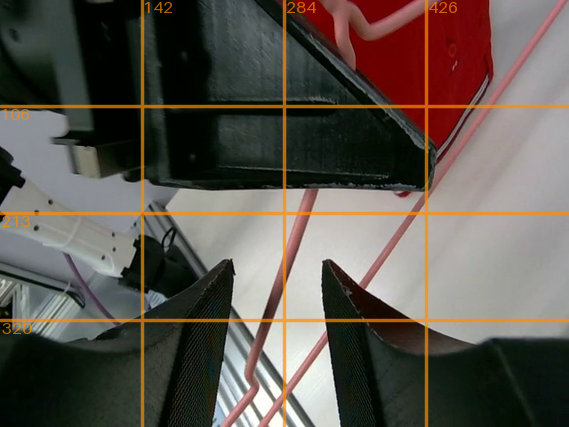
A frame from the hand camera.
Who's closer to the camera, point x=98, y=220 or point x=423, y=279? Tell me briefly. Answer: Looks like point x=423, y=279.
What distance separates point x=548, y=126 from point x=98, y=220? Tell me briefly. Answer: Estimated: 889 mm.
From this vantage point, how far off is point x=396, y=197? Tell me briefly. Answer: 485 mm or so.
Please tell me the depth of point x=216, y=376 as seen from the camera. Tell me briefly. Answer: Point x=216, y=376 sits about 99 mm away.
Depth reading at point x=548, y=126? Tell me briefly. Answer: 409 mm.
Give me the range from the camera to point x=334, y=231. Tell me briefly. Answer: Approximately 521 mm.
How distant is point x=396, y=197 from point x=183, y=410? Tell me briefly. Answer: Close to 457 mm.
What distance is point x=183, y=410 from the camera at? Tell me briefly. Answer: It's about 69 mm away.
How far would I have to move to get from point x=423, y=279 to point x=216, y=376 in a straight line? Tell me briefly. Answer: It comes to 366 mm.
